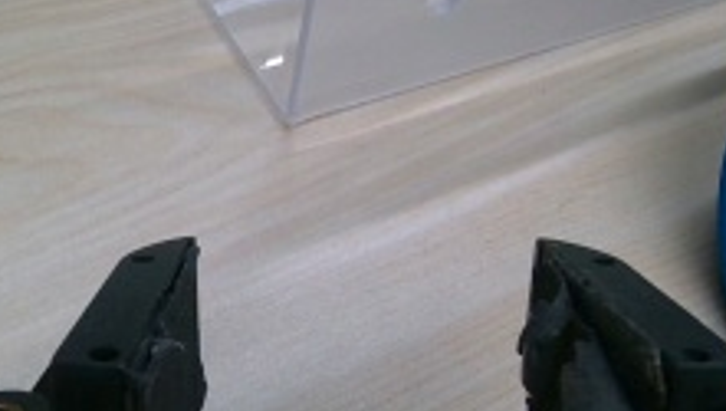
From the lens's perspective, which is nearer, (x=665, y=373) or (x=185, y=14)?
(x=665, y=373)

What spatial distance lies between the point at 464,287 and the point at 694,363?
0.274 ft

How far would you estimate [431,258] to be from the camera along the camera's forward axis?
16.0 cm

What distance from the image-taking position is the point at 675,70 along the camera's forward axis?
220mm

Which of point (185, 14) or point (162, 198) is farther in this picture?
point (185, 14)

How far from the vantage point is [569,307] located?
3.80 inches

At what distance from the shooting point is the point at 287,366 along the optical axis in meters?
0.14

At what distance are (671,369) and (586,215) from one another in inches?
4.19

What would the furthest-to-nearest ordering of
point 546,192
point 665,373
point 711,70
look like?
point 711,70 > point 546,192 > point 665,373

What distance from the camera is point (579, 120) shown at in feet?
0.65

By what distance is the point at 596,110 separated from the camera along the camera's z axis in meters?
0.20

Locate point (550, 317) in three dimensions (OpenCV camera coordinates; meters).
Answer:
(0.025, 0.015, 0.098)

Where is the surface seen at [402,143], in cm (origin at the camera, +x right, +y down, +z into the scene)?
(0.9, -1.5, 18.0)

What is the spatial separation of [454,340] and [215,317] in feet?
0.16

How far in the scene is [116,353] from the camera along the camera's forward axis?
6.9 centimetres

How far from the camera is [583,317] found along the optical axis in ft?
0.31

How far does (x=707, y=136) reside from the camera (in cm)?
20.4

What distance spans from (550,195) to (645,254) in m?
0.03

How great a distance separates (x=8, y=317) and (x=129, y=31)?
0.284 ft

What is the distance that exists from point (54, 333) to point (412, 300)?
0.07 metres

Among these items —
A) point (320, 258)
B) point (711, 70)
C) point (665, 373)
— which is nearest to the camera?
point (665, 373)

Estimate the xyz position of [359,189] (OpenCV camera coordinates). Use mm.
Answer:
(-1, -4, 169)

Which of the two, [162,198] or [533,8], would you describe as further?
[533,8]
